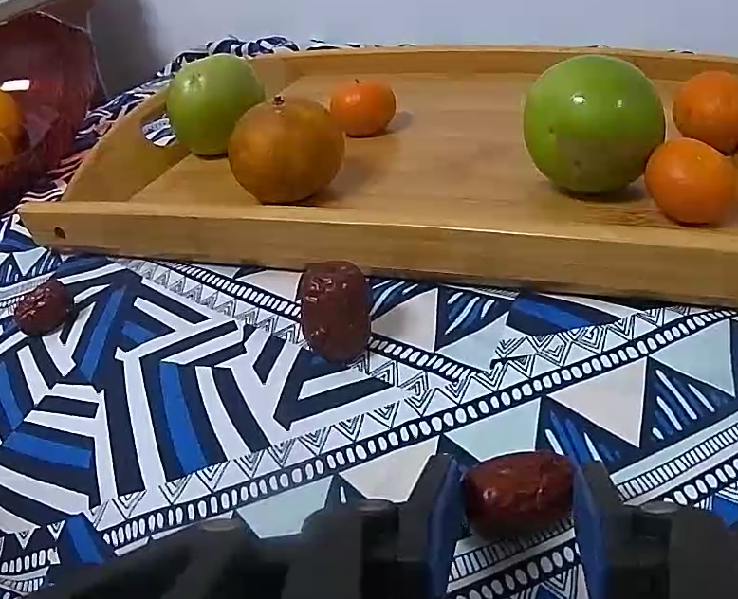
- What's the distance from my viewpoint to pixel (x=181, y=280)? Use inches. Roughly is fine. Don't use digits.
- twelve inches
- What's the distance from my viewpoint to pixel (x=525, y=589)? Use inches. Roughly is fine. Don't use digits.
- six inches
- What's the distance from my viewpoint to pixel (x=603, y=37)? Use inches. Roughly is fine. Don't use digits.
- twenty-four inches
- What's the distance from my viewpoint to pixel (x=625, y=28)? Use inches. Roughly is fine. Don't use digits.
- twenty-four inches
